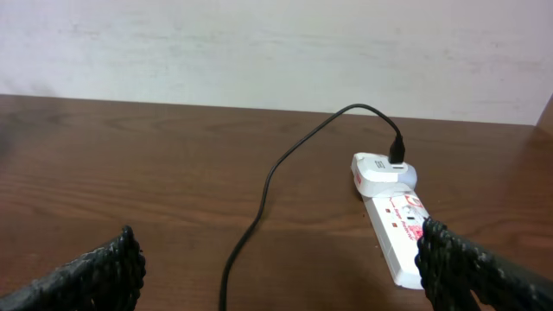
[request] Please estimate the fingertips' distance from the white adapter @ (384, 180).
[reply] approximately 27.1 centimetres
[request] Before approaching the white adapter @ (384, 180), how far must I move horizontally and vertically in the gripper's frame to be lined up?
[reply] 13.0 centimetres right, 9.5 centimetres down
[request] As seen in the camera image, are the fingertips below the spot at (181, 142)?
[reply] yes
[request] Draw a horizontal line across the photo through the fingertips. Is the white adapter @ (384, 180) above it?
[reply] yes
